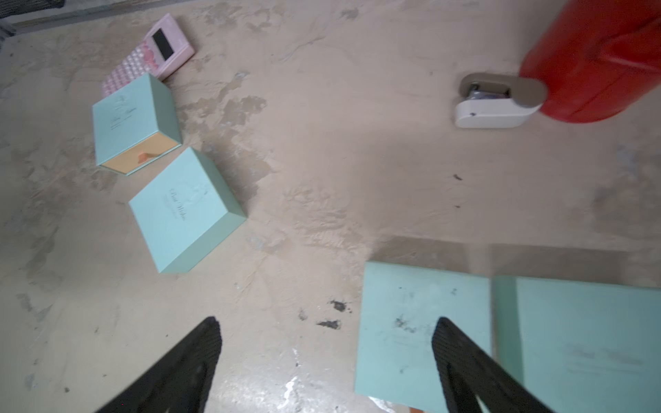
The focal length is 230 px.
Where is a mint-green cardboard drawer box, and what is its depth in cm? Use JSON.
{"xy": [187, 208], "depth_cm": 24.7}
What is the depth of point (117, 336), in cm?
27.1
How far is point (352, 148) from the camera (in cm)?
25.9
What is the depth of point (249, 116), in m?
0.300
